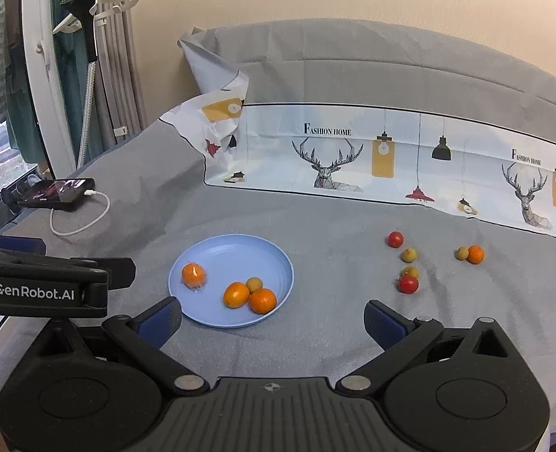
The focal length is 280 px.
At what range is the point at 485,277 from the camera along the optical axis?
421 mm

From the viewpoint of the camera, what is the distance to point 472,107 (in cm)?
57.7

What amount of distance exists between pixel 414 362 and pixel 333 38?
775 mm

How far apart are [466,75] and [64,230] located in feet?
3.08

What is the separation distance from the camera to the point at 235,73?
68.9cm

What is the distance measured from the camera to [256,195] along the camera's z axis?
0.67 meters

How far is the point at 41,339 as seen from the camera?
61 millimetres

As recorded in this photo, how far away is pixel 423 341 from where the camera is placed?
7.2 cm

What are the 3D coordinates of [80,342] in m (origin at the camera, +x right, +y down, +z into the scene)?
(-0.059, 0.035, 0.064)

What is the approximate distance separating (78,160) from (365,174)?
0.86 meters

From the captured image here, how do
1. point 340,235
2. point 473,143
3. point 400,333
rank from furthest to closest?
point 473,143
point 340,235
point 400,333

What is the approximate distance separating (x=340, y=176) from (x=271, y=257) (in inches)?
13.74

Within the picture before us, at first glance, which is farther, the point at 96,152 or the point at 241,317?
the point at 96,152

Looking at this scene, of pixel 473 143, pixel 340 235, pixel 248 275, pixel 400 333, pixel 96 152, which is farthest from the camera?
pixel 96 152

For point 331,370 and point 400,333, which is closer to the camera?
point 400,333

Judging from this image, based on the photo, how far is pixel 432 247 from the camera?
0.50m

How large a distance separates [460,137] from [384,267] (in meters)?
0.46

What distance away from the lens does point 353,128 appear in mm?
702

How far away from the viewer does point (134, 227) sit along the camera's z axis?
0.45 metres

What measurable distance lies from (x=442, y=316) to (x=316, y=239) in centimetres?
27.3

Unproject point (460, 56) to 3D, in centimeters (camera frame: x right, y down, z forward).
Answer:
(48.6, -45.6, 53.6)

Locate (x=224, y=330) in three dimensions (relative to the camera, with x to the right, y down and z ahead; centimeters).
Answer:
(-7.5, 14.5, 37.3)

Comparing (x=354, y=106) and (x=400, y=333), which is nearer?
(x=400, y=333)
